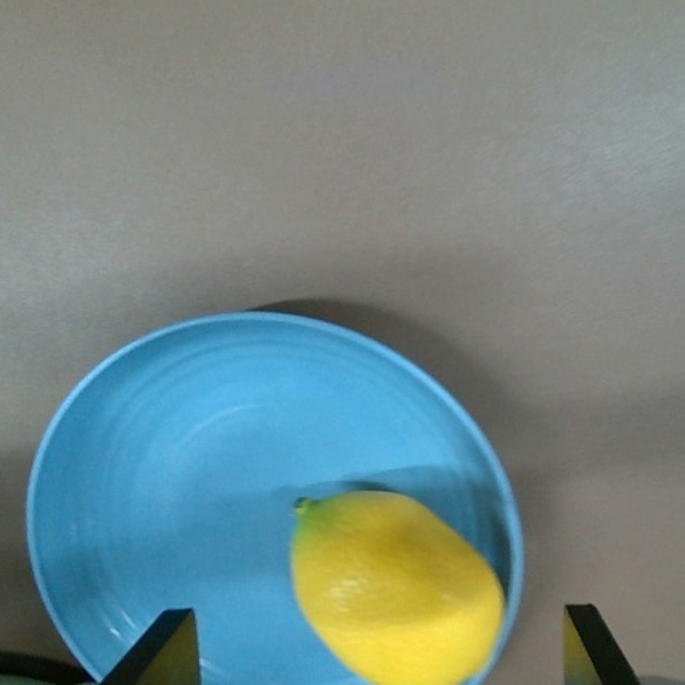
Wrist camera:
Question: Sliding the blue plate at (x=179, y=484) straight sideways out of the frame, which way is the longer trip, left or right?
Answer: right

Question: To move the blue plate at (x=179, y=484) toward the middle of the image, do I slide it left or right?
Answer: right

